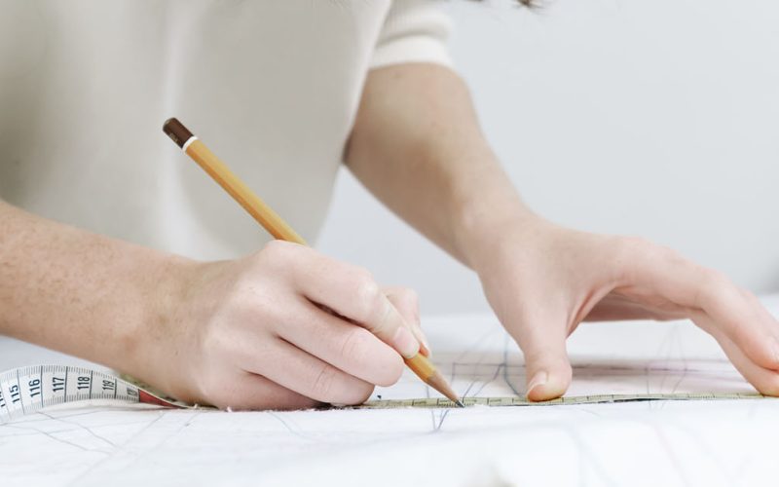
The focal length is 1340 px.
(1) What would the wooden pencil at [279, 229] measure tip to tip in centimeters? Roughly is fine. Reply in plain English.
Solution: Around 16 cm, longest side.
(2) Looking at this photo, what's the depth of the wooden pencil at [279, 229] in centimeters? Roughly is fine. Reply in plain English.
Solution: 54 cm or so.
